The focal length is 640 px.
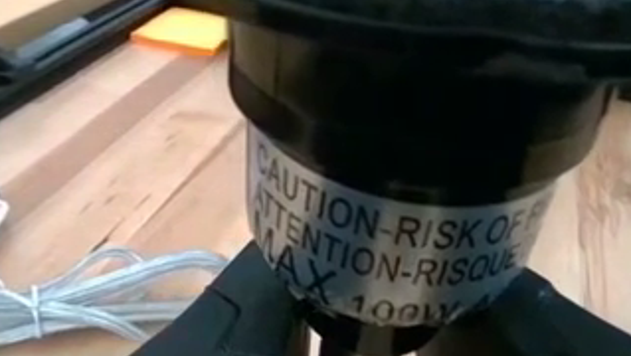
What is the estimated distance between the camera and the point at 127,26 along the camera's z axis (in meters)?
0.457

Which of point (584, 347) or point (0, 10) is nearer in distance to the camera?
point (584, 347)

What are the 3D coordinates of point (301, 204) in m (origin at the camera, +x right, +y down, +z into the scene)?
(-0.002, 0.003, 0.068)

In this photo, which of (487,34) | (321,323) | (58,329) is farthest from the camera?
(58,329)

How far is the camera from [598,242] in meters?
0.318

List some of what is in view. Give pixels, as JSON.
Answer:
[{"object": "socket", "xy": [428, 68]}]

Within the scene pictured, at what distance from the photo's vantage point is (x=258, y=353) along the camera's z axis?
62 millimetres

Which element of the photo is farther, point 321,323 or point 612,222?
point 612,222

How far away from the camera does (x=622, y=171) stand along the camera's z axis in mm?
370

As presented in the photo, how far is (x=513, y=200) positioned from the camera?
65mm

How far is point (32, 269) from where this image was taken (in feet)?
0.884

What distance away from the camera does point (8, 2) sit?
0.440 meters

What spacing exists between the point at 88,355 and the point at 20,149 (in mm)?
145

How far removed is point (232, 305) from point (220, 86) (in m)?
0.346

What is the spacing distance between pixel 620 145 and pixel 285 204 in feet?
1.234

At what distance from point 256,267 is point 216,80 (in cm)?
34.5

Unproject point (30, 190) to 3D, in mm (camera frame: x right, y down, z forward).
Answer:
(-139, 6, 311)

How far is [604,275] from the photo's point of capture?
30.0cm
